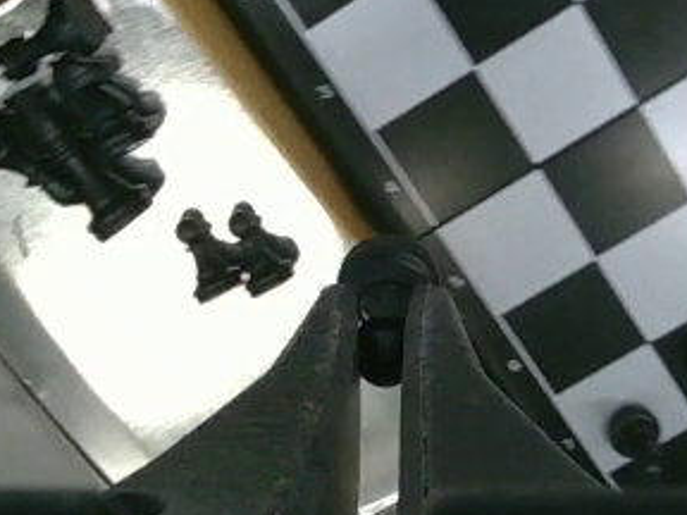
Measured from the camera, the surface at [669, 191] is 27.8 centimeters away.
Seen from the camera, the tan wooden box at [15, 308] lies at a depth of 31.1 centimeters.
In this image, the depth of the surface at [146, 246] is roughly 30.4 centimeters.
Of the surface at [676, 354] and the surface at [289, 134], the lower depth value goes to the surface at [289, 134].
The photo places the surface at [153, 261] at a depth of 30.6 centimeters.
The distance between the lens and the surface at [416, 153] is 27.6 centimeters.
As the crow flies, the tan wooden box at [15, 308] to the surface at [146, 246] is 4.3 centimeters.
